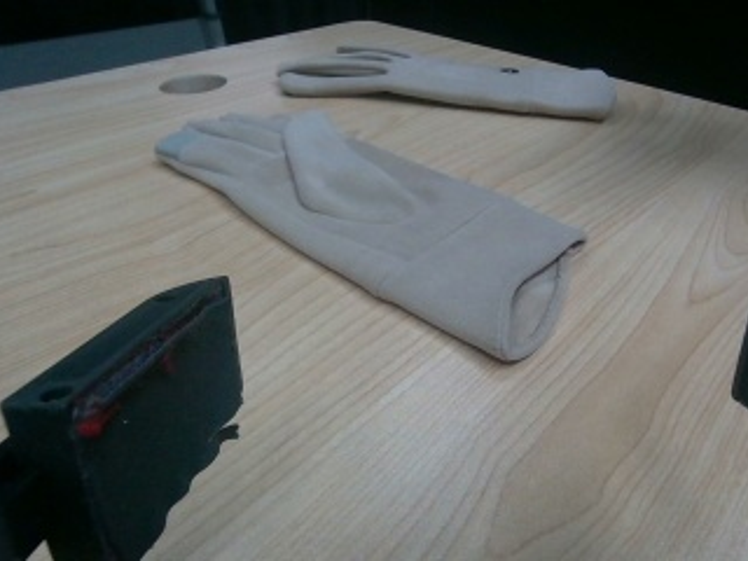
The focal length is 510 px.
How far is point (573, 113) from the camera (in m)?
0.342
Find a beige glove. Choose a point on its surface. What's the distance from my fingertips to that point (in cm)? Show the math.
Where the fingertips would meet: at (482, 314), depth ≈ 11.4 cm
Beige glove: at (557, 92), depth ≈ 35.8 cm
Forward = object depth - fingertip depth = 35.8 - 11.4 = 24.4 cm
Right of the fingertips ≈ 7.4 cm
Down from the fingertips ≈ -14.1 cm
Total distance = sqrt(forward^2 + right^2 + down^2) = sqrt(24.4^2 + 7.4^2 + (-14.1)^2) = 29.1 cm
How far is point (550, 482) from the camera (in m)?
0.139
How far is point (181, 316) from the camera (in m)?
0.074
